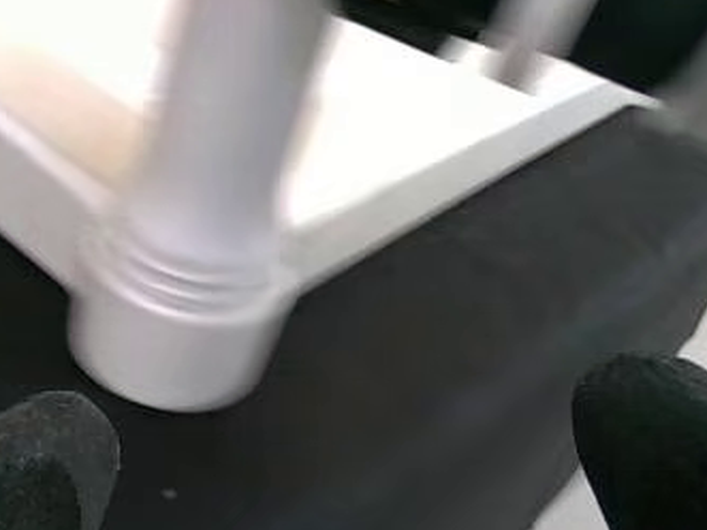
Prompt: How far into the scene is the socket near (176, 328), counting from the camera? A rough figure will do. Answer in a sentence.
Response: The distance between the camera and the socket near (176, 328) comes out to 23 cm.

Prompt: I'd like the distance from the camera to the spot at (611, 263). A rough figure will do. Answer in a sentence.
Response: The picture puts the spot at (611, 263) at a depth of 44 cm.

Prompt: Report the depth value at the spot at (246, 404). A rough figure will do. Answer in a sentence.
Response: The spot at (246, 404) lies at roughly 26 cm from the camera.

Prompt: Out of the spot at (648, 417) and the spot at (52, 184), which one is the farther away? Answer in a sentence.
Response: Between the spot at (648, 417) and the spot at (52, 184), the object deeper in the scene is the spot at (52, 184).

